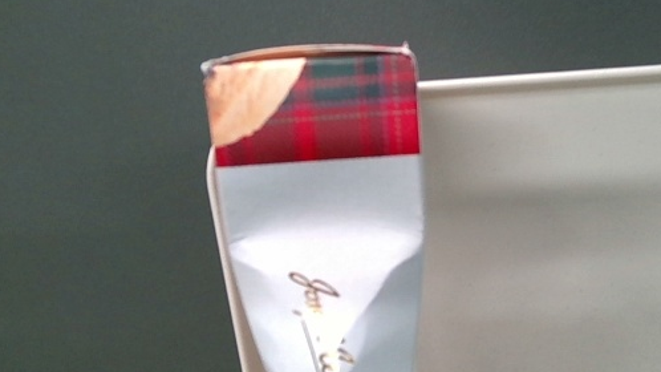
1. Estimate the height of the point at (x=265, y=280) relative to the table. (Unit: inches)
4.6 inches
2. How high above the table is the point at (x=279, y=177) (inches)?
4.4 inches
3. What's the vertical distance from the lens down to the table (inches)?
8.0 inches
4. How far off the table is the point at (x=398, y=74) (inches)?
4.1 inches
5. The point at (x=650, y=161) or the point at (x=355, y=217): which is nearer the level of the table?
The point at (x=650, y=161)
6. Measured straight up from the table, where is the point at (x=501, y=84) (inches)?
0.0 inches
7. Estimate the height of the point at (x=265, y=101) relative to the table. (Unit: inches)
4.3 inches
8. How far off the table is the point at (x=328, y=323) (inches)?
4.8 inches
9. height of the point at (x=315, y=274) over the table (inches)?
4.6 inches
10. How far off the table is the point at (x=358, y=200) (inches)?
4.4 inches
